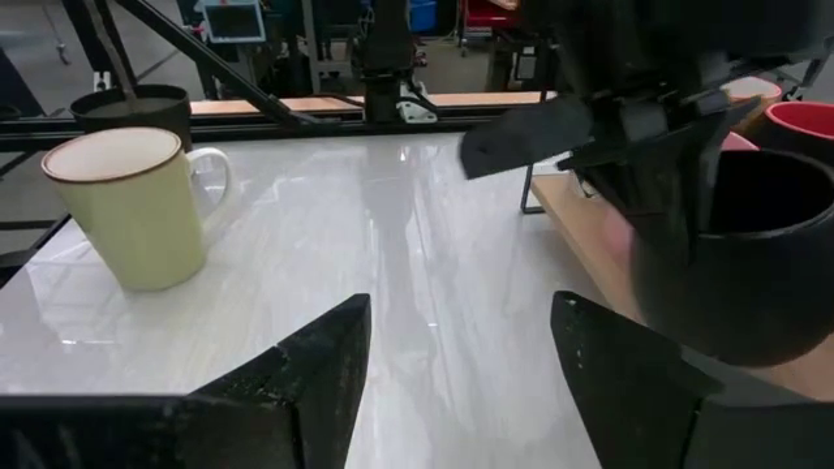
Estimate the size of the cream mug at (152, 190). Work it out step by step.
True size ≈ 13.4 cm
Opposite edges: (112, 130), (202, 265)
Apparent size = √((202 − 112)² + (265 − 130)²) = 162 px
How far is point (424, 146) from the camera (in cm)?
61.8
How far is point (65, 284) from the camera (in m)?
0.377
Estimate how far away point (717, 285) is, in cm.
20.6
